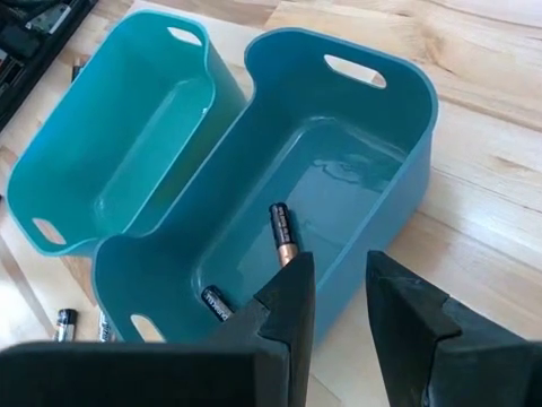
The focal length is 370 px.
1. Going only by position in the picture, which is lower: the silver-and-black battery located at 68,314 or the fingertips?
The silver-and-black battery located at 68,314.
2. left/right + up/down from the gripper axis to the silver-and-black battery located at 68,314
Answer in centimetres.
Left by 22.0 cm and down by 15.0 cm.
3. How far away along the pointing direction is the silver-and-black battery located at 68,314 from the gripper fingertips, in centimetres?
17.5 cm.
